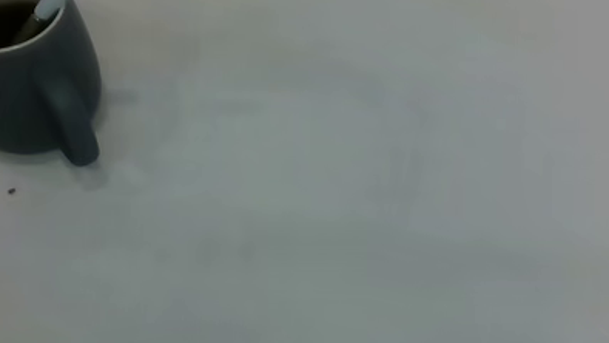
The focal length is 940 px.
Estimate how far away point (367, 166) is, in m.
0.592
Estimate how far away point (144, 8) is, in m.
0.657
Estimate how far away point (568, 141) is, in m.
0.605
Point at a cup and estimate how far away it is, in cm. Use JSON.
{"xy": [26, 98], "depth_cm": 53.9}
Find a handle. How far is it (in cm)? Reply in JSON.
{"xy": [60, 98], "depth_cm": 53.9}
